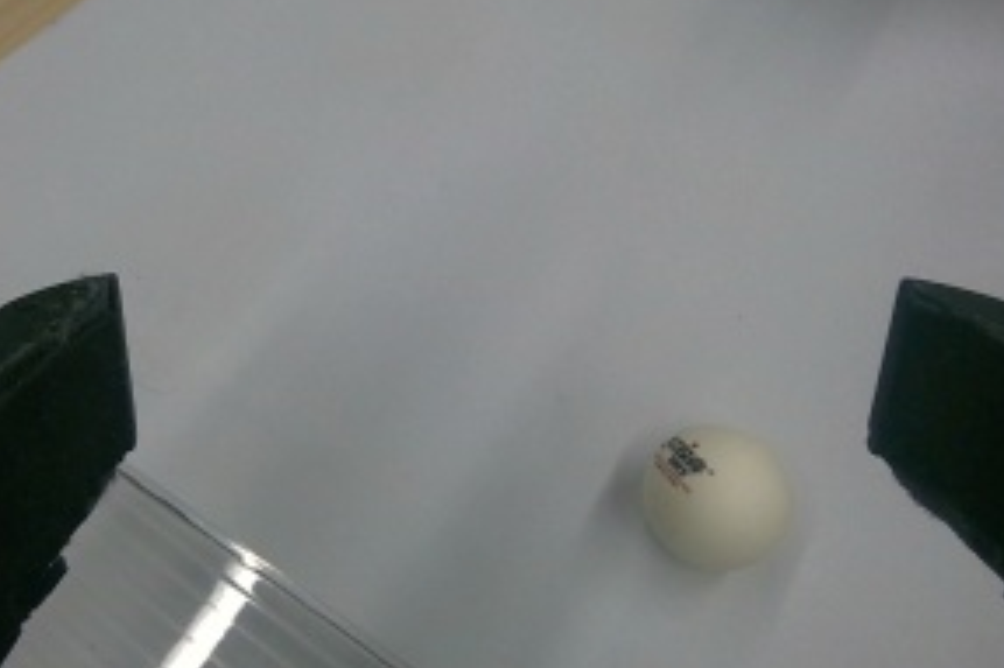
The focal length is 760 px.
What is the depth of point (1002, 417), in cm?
7.3
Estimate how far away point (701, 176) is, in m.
0.309
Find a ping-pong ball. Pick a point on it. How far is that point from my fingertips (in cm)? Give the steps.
Where the fingertips would meet: pixel (502, 295), depth: about 11.2 cm
Ping-pong ball: pixel (715, 487), depth: about 19.9 cm
Ahead = object depth - fingertip depth = 19.9 - 11.2 = 8.7 cm
Right of the fingertips: about 6.5 cm
Down from the fingertips: about 5.6 cm
Distance = sqrt(ahead^2 + right^2 + down^2) = sqrt(8.7^2 + 6.5^2 + 5.6^2) = 12.2 cm
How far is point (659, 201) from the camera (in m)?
0.303
